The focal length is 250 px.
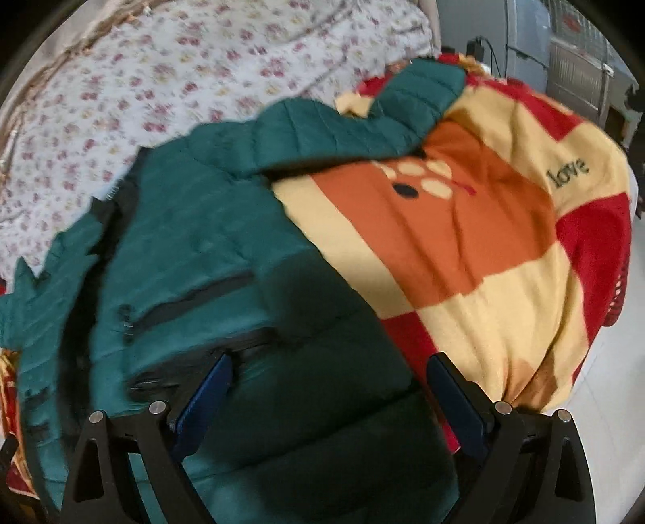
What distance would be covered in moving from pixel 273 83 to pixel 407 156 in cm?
32.1

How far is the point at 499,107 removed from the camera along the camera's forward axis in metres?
0.182

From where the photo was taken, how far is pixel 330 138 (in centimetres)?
25.1

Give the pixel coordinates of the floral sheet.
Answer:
(162, 81)

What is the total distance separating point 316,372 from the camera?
107 millimetres

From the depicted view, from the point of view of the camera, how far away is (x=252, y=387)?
10.5 centimetres

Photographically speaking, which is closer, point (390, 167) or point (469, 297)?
point (469, 297)

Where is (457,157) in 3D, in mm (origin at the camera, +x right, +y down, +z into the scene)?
(168, -163, 252)

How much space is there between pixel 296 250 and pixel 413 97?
0.316 meters

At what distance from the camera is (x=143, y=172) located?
0.286m

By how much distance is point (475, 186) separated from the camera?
22.4 centimetres

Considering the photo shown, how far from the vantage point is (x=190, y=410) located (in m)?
0.069

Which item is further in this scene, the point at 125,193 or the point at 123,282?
the point at 125,193

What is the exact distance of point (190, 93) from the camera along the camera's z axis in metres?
0.328

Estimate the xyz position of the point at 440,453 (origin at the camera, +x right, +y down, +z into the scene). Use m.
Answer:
(0.051, 0.074, 0.084)

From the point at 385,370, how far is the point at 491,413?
5.4 cm

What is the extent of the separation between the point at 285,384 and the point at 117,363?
0.384 feet

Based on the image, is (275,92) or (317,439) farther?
(275,92)
